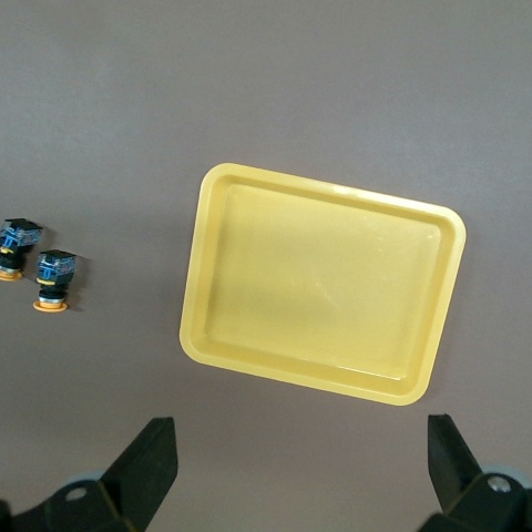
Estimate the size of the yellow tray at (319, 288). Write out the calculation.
Physical size ≈ 33.1 cm
Edge pixels: (191, 257), (445, 311)
Size in pixels = sqrt((445 - 191)^2 + (311 - 257)^2) = 260 px
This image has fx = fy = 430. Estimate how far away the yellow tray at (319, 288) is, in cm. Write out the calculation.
Depth = focal length * physical size / size in pixels = 430 * 33.1 / 260 = 54.7 cm
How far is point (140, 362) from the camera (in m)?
0.603
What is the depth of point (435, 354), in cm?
54.6
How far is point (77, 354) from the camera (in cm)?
60.8
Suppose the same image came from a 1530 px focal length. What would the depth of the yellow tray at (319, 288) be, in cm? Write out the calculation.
Depth = focal length * physical size / size in pixels = 1530 * 33.1 / 260 = 194.8 cm
